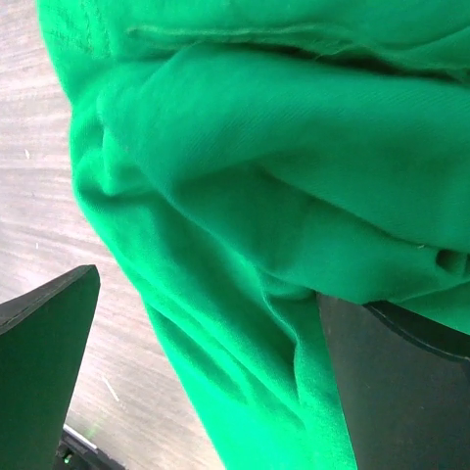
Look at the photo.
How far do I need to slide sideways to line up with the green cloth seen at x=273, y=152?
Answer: Right by 19mm
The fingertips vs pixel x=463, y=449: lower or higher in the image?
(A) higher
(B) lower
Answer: A
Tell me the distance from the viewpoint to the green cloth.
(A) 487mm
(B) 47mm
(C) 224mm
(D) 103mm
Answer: D
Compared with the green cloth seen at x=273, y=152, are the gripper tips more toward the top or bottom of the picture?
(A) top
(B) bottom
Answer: B
